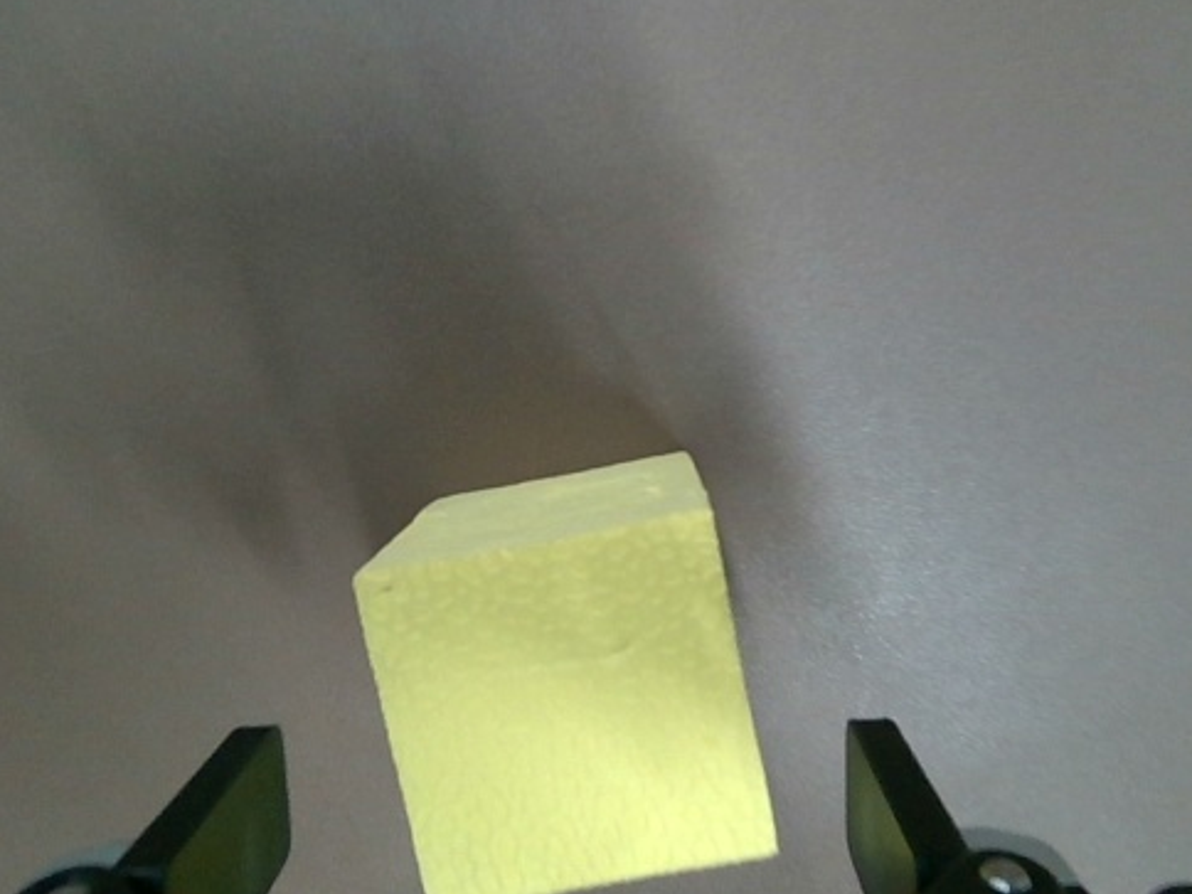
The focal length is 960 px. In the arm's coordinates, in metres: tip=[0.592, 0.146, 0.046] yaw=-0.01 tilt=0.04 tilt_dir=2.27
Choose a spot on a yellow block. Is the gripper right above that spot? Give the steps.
Yellow block: at (545, 619)
Going straight down, the gripper lands at: (568, 735)
Error right in the picture ≈ -0.002 m
Error up in the picture ≈ 0.026 m
Picture right, in the arm's axes = (cos(yaw), sin(yaw)) = (cos(-0.01), sin(-0.01)) = (1.000, -0.010)
Picture up, in the arm's axes = (-sin(yaw), cos(yaw)) = (0.010, 1.000)
Move = error right × picture right + error up × picture up = -0.002 × (1.000, -0.010) + 0.026 × (0.010, 1.000) = (-0.002, 0.026) m
Goal = tip + move = (0.592, 0.146) + (-0.002, 0.026) = (0.590, 0.172) m
Length of the move = √((-0.002)² + 0.026²) = 0.026 m
Lined up (within 0.02 m)? 0.026 ≥ 0.02, so no
